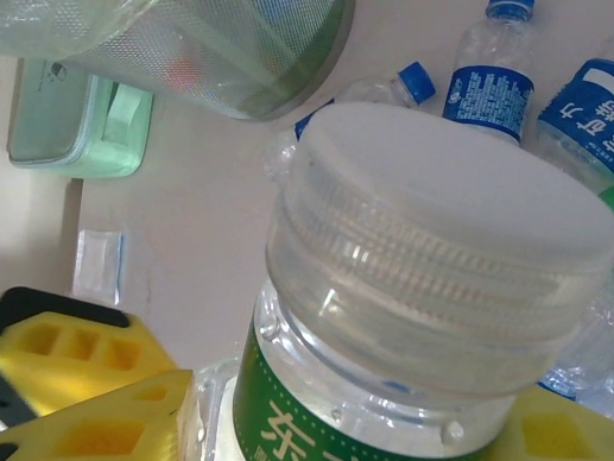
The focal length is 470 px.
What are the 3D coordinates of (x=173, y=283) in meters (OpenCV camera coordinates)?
(-0.159, 0.063, 0.559)

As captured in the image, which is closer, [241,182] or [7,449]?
[7,449]

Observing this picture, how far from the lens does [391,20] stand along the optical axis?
16.31 inches

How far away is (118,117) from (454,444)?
60.8 cm

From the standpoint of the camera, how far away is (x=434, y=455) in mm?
60

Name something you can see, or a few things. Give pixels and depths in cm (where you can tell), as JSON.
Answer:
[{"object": "clear plastic bottle", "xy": [435, 272]}, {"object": "pale green bin", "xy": [232, 48], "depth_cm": 37.0}]

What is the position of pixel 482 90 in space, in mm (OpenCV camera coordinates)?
(115, -91, 301)

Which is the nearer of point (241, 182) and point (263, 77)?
point (263, 77)

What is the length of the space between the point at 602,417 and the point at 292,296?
5.1cm

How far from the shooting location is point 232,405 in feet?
0.258

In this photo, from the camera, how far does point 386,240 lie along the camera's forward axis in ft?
0.183

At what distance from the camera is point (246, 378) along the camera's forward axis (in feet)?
0.237

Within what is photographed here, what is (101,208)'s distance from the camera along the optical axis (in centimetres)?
68.0

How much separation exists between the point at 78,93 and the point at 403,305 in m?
0.619

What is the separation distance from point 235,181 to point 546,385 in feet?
1.176

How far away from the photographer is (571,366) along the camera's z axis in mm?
269

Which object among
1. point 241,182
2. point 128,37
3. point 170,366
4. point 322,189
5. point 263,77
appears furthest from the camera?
point 241,182

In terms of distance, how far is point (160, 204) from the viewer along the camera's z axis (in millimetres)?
594
